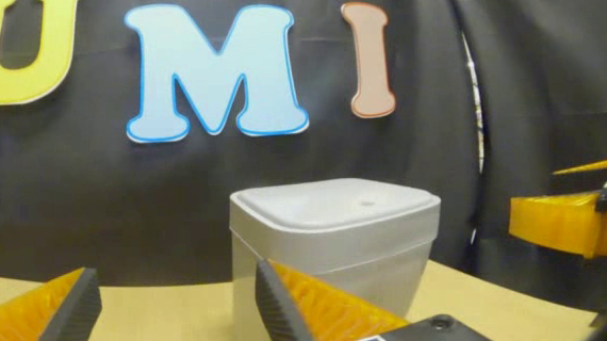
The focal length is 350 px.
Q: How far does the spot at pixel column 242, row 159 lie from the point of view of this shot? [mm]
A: Roughly 763 mm from the viewpoint.
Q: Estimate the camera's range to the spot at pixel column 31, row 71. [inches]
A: Approximately 20.4 in.
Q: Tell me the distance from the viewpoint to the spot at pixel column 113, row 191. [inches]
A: The camera is 25.2 in from the spot at pixel column 113, row 191.
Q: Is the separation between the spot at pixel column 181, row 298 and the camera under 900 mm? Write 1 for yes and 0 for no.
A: 1
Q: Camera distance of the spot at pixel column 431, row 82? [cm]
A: Roughly 99.2 cm.
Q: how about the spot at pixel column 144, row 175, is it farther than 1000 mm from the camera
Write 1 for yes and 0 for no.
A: 0
